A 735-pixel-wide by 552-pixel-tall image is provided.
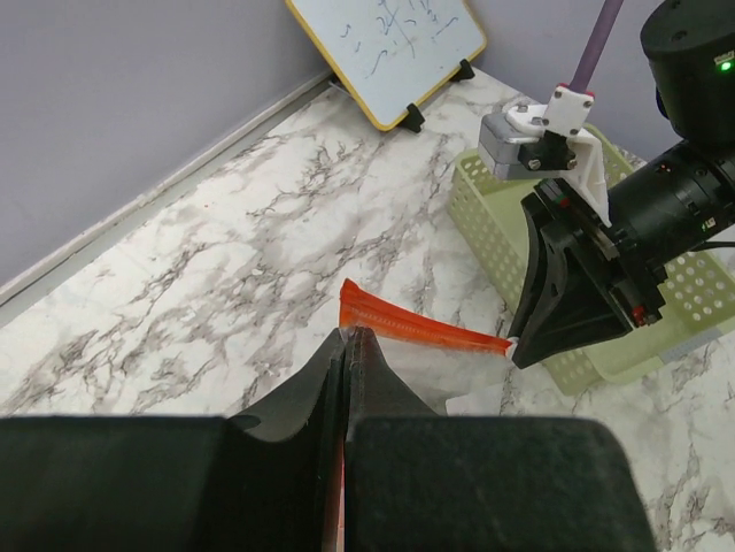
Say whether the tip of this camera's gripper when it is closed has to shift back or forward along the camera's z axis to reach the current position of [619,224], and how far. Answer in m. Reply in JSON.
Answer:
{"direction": "forward", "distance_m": 0.098}

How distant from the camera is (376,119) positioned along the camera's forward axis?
59.6 cm

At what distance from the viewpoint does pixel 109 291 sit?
47.4 centimetres

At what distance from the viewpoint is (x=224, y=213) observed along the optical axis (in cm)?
54.1

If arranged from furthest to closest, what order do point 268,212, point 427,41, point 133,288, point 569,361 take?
point 427,41 → point 268,212 → point 133,288 → point 569,361

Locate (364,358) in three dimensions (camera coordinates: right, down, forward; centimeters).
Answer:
(-0.2, 1.9, 11.3)

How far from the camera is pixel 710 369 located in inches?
20.00

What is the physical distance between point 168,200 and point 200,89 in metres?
0.14

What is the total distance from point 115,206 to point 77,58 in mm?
177

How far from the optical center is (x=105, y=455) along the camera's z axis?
1.24 inches

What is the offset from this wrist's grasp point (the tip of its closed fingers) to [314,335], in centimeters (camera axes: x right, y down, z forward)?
(-5.4, 3.7, 32.6)

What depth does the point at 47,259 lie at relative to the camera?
19.16 inches

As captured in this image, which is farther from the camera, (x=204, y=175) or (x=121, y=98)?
(x=204, y=175)

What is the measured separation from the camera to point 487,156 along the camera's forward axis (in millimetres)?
244

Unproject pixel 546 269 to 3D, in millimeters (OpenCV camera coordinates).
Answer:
(114, -8, 295)

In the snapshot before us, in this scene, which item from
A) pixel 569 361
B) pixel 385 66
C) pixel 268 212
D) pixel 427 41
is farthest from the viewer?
pixel 427 41

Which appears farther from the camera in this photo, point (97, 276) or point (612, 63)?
point (612, 63)

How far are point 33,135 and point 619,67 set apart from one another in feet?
2.41

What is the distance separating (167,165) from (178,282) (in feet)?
0.55

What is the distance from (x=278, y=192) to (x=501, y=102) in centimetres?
38.6

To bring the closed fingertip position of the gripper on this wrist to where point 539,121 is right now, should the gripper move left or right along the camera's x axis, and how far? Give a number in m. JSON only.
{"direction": "right", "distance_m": 0.091}

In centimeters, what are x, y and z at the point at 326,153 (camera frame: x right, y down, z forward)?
(-6.1, -17.3, 60.7)

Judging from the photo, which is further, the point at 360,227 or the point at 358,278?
the point at 360,227

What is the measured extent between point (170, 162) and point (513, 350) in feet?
1.54

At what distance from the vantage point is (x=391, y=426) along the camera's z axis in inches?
1.31

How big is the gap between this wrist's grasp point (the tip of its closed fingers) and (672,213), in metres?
0.21

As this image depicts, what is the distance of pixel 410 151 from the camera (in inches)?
24.66
